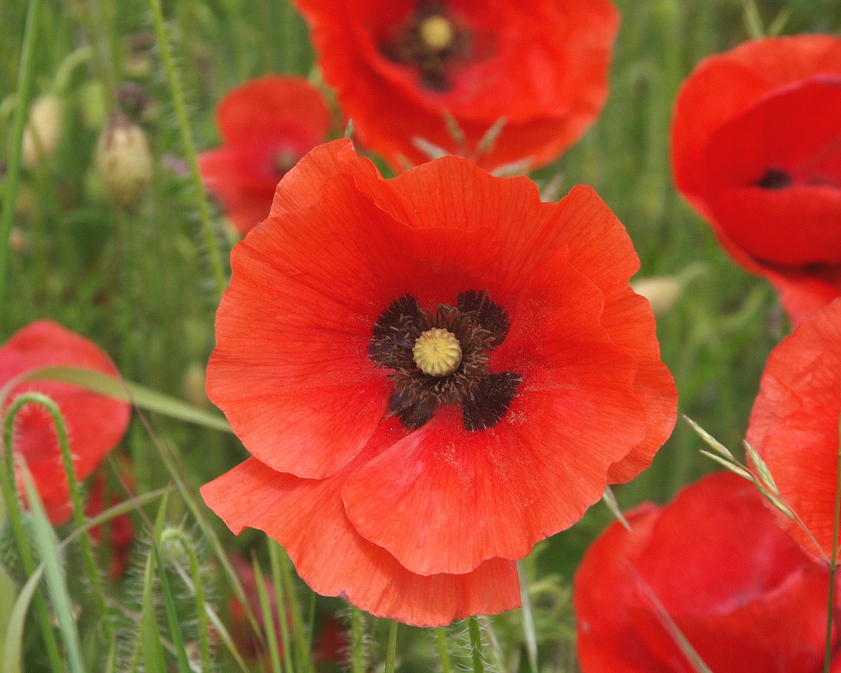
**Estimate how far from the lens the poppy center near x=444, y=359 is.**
236 millimetres

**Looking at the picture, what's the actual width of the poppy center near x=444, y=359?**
24 millimetres

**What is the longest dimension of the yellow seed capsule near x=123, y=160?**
20 millimetres

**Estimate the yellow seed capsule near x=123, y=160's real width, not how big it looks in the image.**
12 millimetres

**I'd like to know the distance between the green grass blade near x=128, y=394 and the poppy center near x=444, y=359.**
48 millimetres

